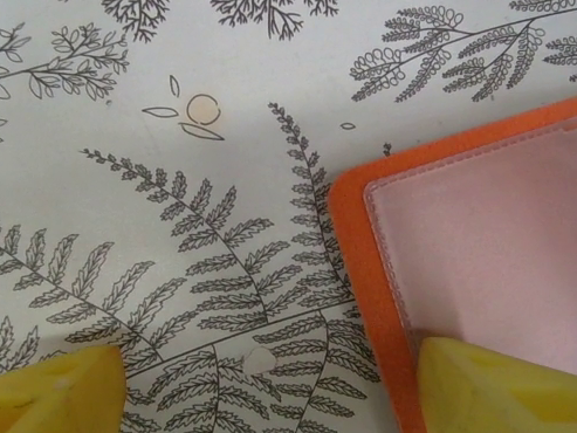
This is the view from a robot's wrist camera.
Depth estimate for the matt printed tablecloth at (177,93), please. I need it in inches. 4.0 in
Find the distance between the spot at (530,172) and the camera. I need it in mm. 106 mm
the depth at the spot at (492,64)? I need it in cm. 11.1 cm
